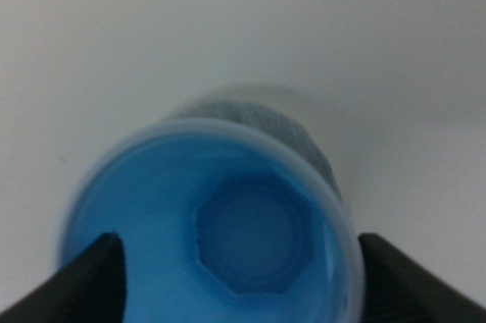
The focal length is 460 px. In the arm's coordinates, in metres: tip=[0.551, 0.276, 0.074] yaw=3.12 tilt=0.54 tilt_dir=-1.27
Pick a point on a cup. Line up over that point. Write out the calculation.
Cup: at (221, 234)
Spot straight below the gripper: (254, 258)
Gap right in the image: about -0.012 m
Gap up in the image: about 0.009 m
Image right, in the arm's axes = (cos(yaw), sin(yaw)) = (cos(3.12), sin(3.12)) = (-1.000, 0.022)
Image up, in the arm's axes = (-sin(yaw), cos(yaw)) = (-0.022, -1.000)
Move = gap right * image right + gap up * image up = -0.012 * (-1.000, 0.022) + 0.009 * (-0.022, -1.000) = (0.012, -0.009) m
New position = tip + move = (0.551, 0.276) + (0.012, -0.009) = (0.563, 0.267) m
Distance to move = sqrt(0.012^2 + (-0.009)^2) = 0.015 m
Lined up before the move (within 0.02 m)? 0.015 < 0.02, so yes
